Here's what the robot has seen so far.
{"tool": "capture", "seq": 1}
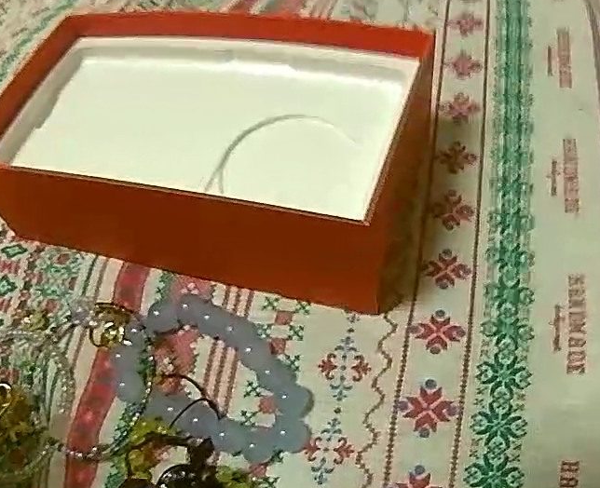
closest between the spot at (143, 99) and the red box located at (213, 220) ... The red box located at (213, 220)
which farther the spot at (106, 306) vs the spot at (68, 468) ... The spot at (106, 306)
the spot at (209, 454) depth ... 19.1 cm
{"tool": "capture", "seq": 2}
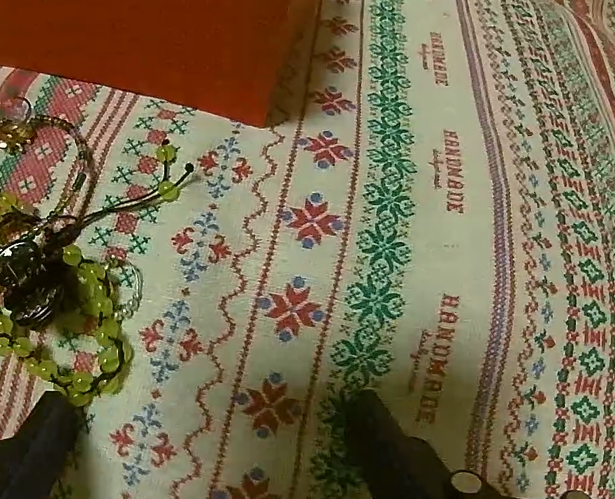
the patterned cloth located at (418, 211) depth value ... 14.4 cm
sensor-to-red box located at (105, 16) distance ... 11.4 cm
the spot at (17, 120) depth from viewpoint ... 13.1 cm
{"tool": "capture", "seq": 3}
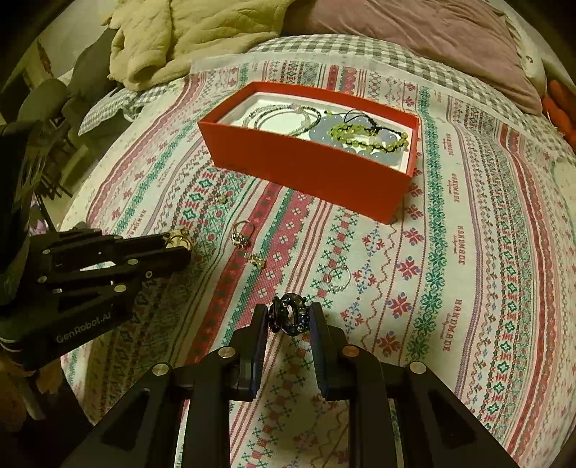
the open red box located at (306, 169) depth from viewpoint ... 16.0 cm
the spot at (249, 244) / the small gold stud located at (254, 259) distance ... 1.3 cm
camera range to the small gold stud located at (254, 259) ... 16.8 cm
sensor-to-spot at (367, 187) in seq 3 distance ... 14.6 cm
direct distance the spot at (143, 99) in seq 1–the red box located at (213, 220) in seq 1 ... 8.8 cm
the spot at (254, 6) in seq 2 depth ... 10.6 cm
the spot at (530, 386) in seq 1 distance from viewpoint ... 17.9 cm
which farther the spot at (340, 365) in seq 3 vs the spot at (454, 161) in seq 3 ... The spot at (454, 161) in seq 3
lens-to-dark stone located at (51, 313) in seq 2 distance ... 10.4 cm
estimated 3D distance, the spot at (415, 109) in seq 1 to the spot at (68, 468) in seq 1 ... 18.3 cm
